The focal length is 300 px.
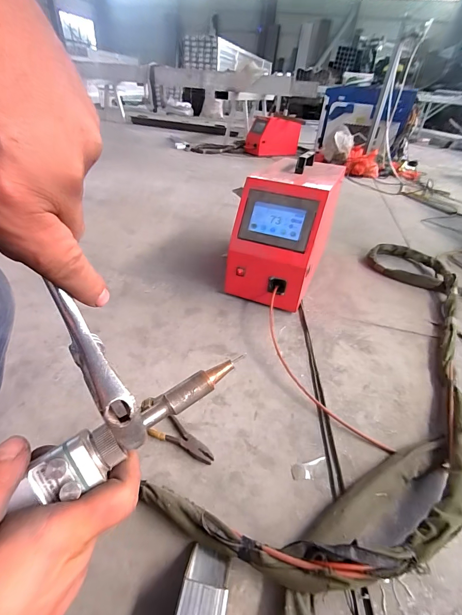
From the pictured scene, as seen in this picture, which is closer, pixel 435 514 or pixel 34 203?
pixel 34 203

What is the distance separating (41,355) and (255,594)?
67.7 centimetres

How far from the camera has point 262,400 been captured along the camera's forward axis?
2.233ft

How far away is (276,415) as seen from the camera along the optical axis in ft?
2.147

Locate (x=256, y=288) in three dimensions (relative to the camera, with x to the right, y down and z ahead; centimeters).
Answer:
(7.9, -5.7, 94.6)

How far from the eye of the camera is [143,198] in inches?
73.02

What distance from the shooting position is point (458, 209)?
2085 millimetres

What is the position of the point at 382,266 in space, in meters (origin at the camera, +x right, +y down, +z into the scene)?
(0.629, -0.168, 1.251)

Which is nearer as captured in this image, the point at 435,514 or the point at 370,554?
the point at 370,554

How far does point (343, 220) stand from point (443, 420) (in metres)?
1.269

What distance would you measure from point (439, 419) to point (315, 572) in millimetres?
452

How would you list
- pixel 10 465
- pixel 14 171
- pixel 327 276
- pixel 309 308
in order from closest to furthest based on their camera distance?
pixel 14 171 → pixel 10 465 → pixel 309 308 → pixel 327 276

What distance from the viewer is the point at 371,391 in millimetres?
727

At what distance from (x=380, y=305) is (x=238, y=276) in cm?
51.0

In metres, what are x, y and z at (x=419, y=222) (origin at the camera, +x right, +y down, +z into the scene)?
(1.156, -0.518, 1.848)

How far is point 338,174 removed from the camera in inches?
40.15

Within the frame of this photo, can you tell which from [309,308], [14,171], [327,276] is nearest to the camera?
[14,171]

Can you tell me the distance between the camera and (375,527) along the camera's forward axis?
47.8cm

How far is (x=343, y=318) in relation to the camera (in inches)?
37.72

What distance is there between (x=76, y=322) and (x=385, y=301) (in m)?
1.105

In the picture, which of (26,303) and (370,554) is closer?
(370,554)

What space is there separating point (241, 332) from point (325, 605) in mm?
578

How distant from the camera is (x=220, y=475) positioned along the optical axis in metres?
0.537
